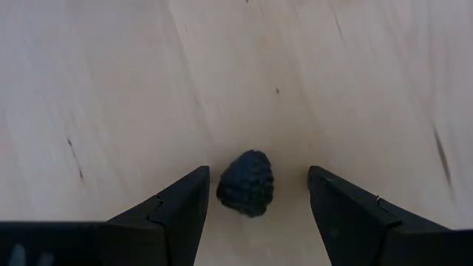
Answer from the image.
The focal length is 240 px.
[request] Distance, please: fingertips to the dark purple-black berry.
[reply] 11 millimeters
